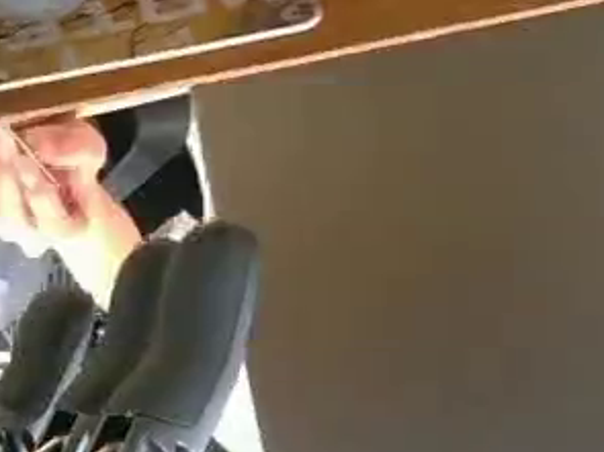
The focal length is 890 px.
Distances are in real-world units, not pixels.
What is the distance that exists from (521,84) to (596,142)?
0.030 m

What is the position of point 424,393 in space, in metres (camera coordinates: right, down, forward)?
(0.033, 0.048, 0.263)

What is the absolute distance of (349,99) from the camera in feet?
1.026

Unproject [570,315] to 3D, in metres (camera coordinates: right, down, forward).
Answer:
(0.074, 0.026, 0.274)

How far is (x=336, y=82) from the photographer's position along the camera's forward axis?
0.316 m

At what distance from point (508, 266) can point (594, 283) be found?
0.91 inches

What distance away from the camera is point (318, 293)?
0.918ft

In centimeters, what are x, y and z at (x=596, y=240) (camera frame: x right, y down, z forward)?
(8.3, 0.5, 28.6)

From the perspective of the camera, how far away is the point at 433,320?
10.80 inches

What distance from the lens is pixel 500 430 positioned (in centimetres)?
25.8

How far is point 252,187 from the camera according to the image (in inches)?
11.79

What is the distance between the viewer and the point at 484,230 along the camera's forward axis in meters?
0.288

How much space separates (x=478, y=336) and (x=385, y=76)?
0.096 metres

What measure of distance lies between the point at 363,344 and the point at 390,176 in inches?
2.29

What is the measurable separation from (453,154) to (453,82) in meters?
0.028

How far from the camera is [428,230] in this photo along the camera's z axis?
28.9cm

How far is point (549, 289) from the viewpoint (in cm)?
27.8
